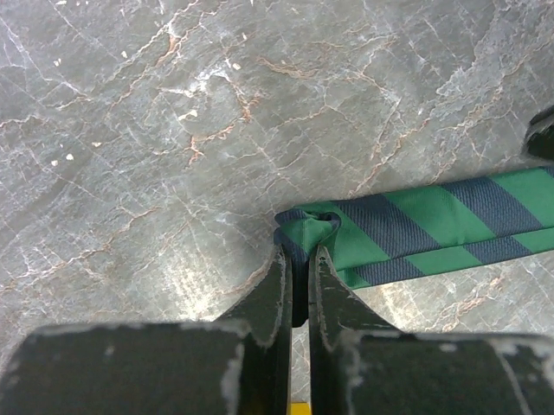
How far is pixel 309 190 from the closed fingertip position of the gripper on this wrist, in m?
0.047

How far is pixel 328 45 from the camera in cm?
18.9

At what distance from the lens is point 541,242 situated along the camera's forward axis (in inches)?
7.36

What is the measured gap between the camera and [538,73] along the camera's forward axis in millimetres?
194

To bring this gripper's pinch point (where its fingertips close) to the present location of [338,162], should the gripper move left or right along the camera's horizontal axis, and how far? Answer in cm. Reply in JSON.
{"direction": "right", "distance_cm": 2.1}

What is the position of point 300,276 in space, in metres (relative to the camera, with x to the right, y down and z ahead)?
(0.007, 0.021, 0.113)

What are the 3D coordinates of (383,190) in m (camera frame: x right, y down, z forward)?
(0.055, -0.009, 0.188)

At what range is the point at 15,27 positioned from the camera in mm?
184

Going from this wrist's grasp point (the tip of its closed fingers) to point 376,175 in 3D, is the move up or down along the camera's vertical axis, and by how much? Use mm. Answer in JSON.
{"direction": "up", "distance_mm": 36}

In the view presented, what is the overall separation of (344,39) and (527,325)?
0.593 feet

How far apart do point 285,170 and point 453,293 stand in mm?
108

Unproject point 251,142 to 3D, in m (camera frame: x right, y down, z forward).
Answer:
(-0.012, -0.032, 0.186)

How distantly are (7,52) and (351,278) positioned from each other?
194 mm

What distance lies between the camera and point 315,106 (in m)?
0.188

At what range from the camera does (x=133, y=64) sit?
185 mm

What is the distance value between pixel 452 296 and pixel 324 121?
0.113 metres

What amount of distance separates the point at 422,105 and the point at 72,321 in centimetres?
20.2

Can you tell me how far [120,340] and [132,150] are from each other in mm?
164

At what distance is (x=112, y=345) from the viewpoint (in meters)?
0.034

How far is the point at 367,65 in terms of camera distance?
190 millimetres

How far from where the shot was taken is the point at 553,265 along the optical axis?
0.626 feet

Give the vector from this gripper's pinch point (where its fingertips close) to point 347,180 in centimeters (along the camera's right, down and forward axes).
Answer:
(2.5, -3.3, 3.9)
